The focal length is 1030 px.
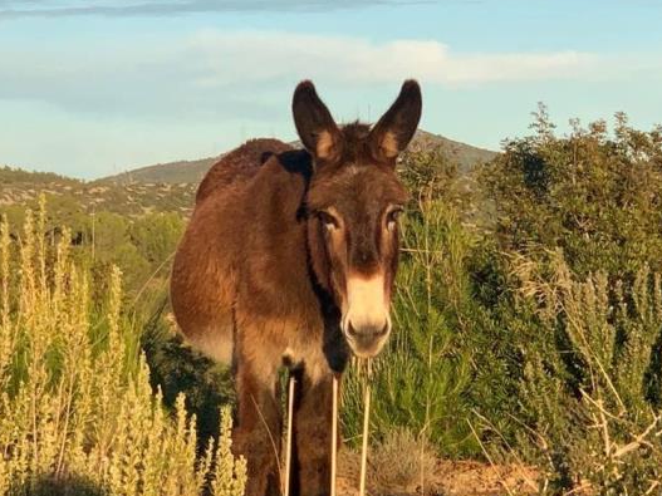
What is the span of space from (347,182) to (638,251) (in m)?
3.95

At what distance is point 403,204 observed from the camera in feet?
16.0

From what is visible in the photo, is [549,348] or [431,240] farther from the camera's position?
[431,240]

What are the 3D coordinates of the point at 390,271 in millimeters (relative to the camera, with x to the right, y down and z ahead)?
(276, 112, 4823)

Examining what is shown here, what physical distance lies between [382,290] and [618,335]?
3411 millimetres

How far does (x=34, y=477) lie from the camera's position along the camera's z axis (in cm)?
345

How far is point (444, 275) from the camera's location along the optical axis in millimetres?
8060

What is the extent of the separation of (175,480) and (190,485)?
12 cm

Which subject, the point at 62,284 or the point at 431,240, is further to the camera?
the point at 431,240

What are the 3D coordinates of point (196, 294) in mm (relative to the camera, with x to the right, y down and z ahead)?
(-821, 284, 6274)

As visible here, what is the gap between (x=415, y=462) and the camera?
6.65m

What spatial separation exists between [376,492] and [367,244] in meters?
2.55

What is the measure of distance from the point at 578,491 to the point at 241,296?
2740mm

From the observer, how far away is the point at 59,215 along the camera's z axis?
711 inches

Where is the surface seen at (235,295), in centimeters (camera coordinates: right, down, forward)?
(-52, 26, 565)

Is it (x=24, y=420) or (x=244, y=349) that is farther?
(x=244, y=349)

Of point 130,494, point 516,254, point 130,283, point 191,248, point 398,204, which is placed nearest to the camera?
point 130,494

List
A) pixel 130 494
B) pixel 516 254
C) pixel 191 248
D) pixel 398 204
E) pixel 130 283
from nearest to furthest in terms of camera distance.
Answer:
1. pixel 130 494
2. pixel 398 204
3. pixel 191 248
4. pixel 516 254
5. pixel 130 283

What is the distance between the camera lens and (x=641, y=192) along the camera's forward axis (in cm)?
900

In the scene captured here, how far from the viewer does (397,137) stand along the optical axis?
5.12 m

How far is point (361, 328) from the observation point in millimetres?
4287

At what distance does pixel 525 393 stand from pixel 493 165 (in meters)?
4.31

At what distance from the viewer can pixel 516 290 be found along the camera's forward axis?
7569 mm
